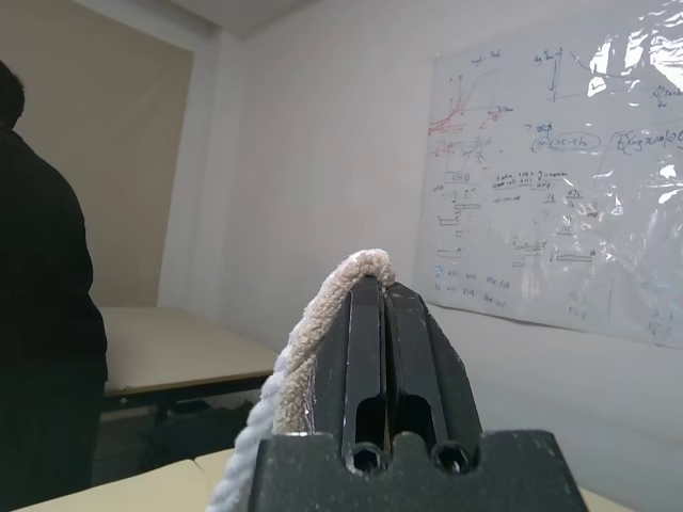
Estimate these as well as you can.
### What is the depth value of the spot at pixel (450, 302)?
approx. 156 centimetres

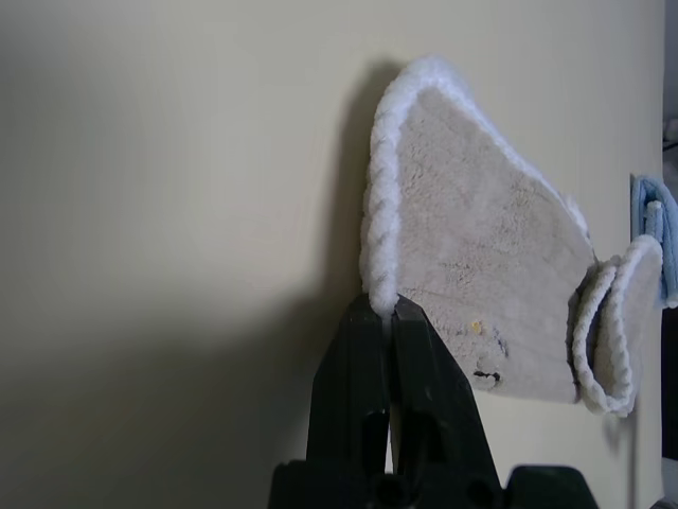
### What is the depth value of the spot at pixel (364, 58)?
approx. 16 centimetres

